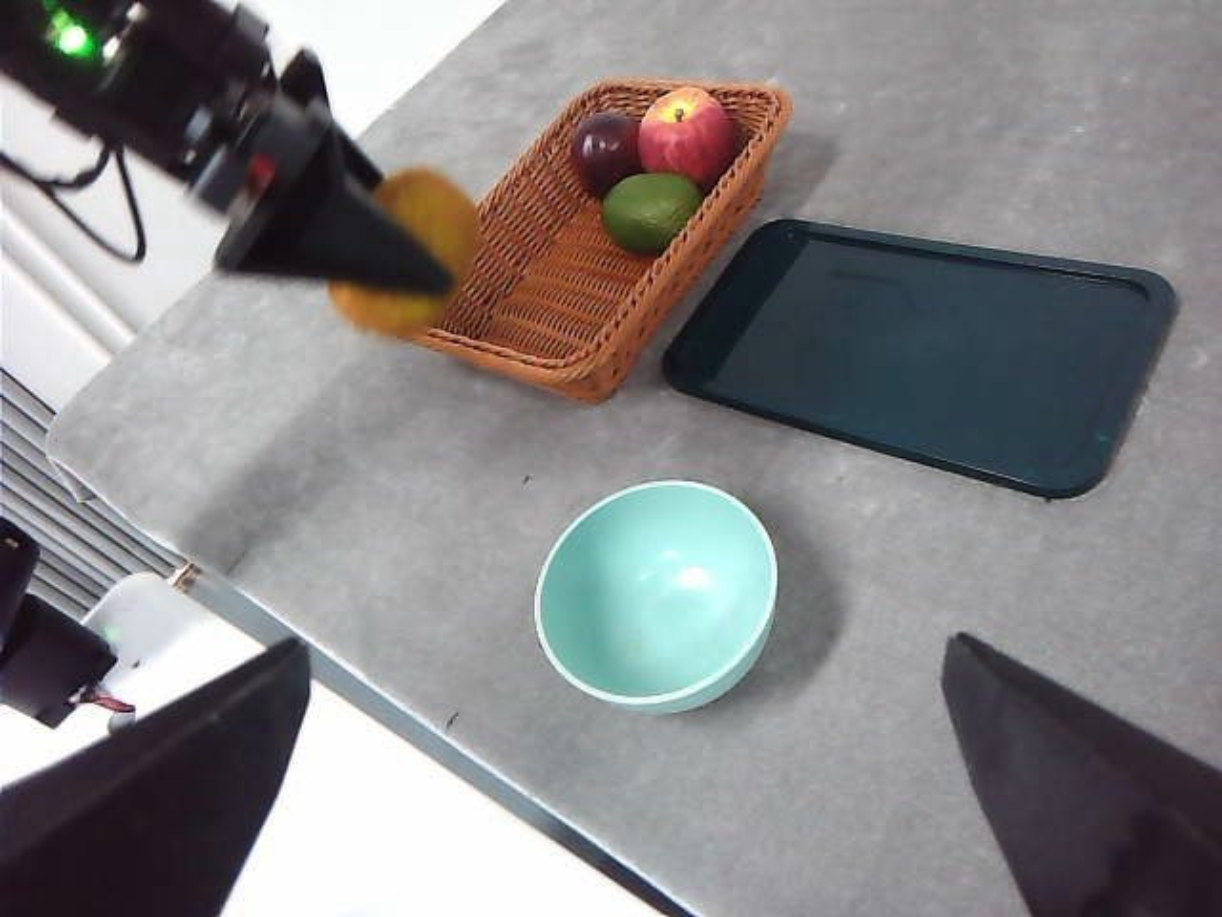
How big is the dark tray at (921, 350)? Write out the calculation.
Real size ≈ 26.8 cm
Opposite edges: (718, 278), (1139, 396)
Size in pixels = √((1139 - 718)² + (396 - 278)²) = 437 px
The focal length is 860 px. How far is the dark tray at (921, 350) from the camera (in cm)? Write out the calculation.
Depth = focal length · real size / size in pixels = 860 · 26.8 / 437 = 52.7 cm
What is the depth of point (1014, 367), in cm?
48.3
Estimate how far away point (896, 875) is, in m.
0.356
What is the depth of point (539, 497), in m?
0.539
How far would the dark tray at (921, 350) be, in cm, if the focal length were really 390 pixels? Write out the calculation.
Depth = focal length · real size / size in pixels = 390 · 26.8 / 437 = 23.9 cm
